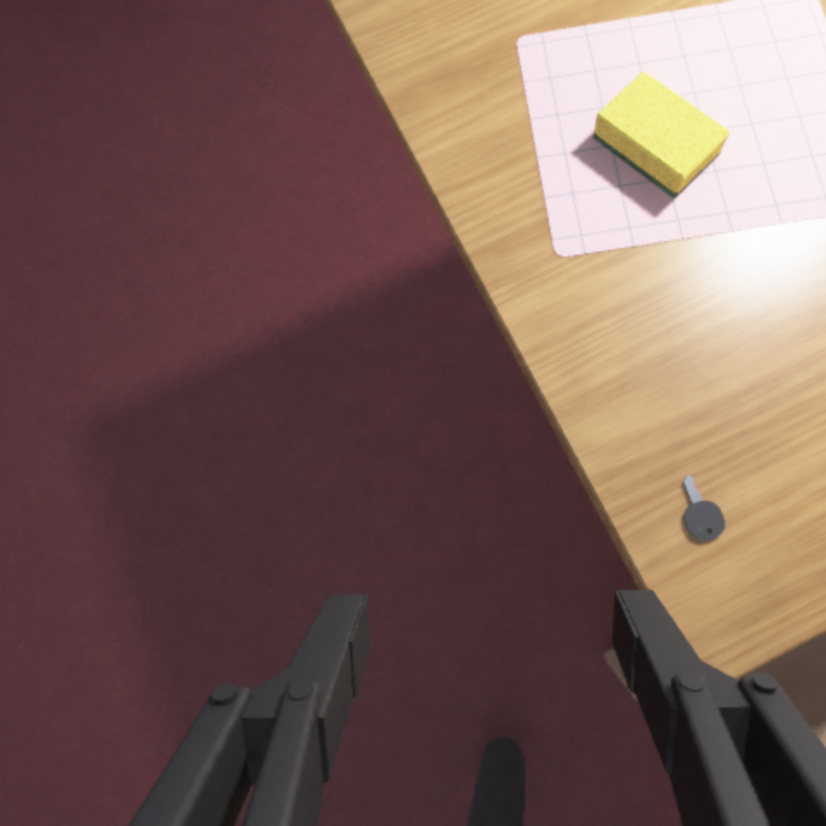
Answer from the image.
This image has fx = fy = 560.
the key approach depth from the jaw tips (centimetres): 22.9
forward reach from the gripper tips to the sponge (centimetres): 35.0
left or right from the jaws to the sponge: right
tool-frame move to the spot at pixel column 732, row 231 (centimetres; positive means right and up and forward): [+20.6, +12.2, +33.6]
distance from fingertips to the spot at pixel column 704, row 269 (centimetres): 38.1
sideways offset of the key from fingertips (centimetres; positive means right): +15.8
